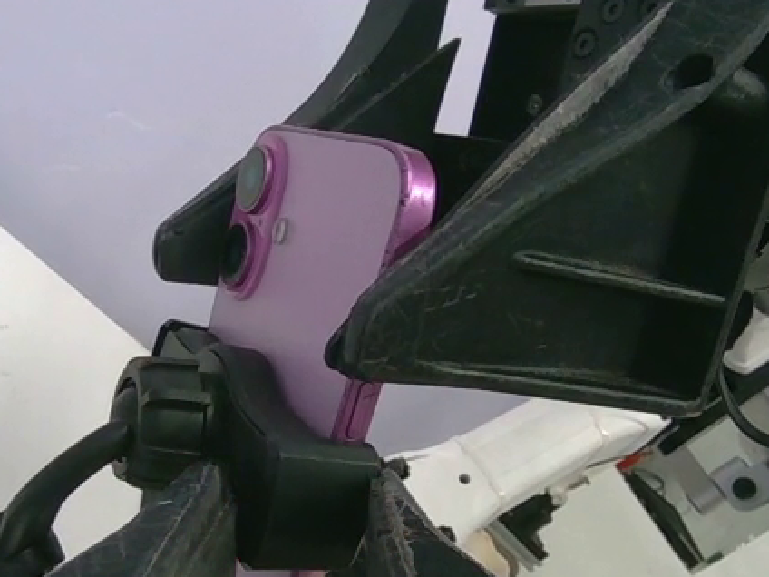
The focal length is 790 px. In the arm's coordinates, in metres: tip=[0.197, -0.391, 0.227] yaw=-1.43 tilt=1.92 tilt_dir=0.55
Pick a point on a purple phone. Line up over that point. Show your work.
Purple phone: pixel (332, 191)
Where the gripper would land: (299, 478)
Offset right in the picture: about -0.033 m (measured parallel to the ground, though from here the point appears right of the landing spot)
Offset up in the picture: about 0.032 m
Picture right, in the arm's axes = (cos(yaw), sin(yaw)) = (cos(-1.43), sin(-1.43)) = (0.140, -0.990)
Picture up, in the arm's axes = (-sin(yaw), cos(yaw)) = (0.990, 0.140)
Move = offset right * picture right + offset up * picture up = -0.033 * (0.140, -0.990) + 0.032 * (0.990, 0.140) = (0.027, 0.037) m
Target = tip + move = (0.197, -0.391) + (0.027, 0.037) = (0.224, -0.354) m
Distance to move = sqrt(0.027^2 + 0.037^2) = 0.046 m
Already lined up (within 0.02 m)? 0.046 >= 0.02, so no
